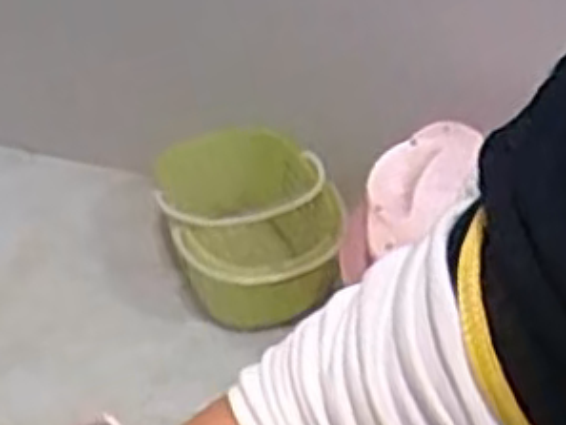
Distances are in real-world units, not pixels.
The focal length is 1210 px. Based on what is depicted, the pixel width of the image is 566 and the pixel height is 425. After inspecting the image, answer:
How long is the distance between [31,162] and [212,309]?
315 mm

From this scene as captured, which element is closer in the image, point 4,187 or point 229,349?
point 229,349

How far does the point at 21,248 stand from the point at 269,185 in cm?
26.8

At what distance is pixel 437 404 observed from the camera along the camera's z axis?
1.166 feet

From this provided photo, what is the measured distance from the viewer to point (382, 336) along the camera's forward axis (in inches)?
14.56

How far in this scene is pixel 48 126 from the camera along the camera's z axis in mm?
1574

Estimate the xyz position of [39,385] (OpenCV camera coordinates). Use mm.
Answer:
(-226, 160, 1152)

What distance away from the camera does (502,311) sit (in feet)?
1.10

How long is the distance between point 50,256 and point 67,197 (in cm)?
9.5

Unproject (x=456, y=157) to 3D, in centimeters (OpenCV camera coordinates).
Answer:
(15.8, -5.0, 110.1)

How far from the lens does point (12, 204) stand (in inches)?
53.65

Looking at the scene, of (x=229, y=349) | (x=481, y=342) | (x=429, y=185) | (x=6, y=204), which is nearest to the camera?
(x=481, y=342)

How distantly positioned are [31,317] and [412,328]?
904mm

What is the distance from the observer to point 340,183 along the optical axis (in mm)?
1287

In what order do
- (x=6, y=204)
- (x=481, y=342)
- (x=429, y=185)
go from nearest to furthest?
(x=481, y=342), (x=429, y=185), (x=6, y=204)

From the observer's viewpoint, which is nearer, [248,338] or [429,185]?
[429,185]

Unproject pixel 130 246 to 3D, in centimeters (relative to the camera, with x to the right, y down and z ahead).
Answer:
(-16.1, 3.6, 129.8)

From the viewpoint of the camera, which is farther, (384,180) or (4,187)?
(4,187)

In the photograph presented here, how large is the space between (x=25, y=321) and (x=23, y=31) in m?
0.44

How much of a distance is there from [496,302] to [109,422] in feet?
2.71

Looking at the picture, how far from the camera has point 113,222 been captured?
1327 mm

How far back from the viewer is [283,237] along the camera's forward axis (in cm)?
128.8

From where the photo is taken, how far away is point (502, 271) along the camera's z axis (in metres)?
0.33
